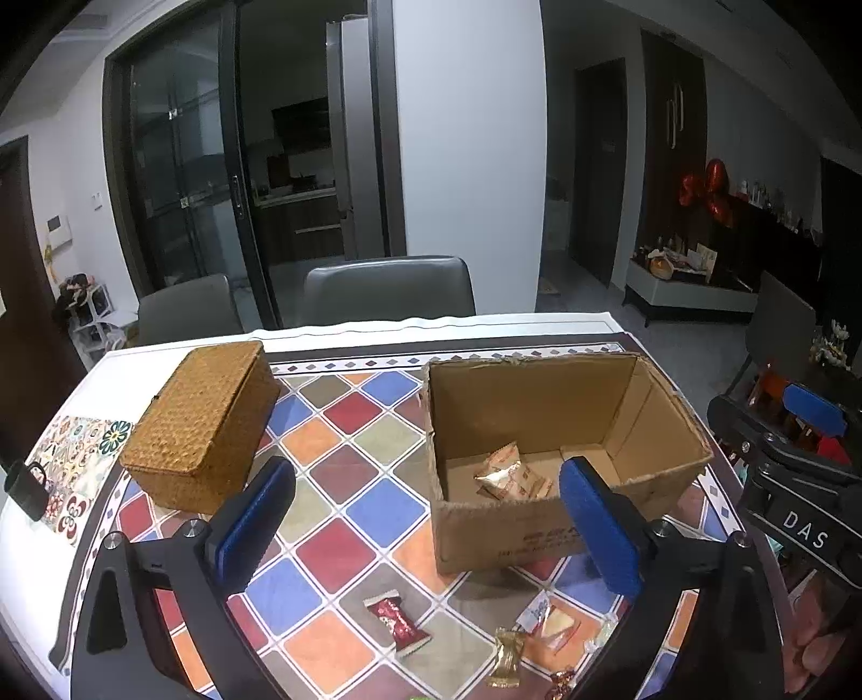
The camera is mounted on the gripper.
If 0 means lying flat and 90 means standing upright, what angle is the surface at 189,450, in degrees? 1 deg
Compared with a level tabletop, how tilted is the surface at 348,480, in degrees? 0 deg
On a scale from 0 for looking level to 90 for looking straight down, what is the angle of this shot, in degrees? 34 deg
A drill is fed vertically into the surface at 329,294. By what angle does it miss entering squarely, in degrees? 63 deg
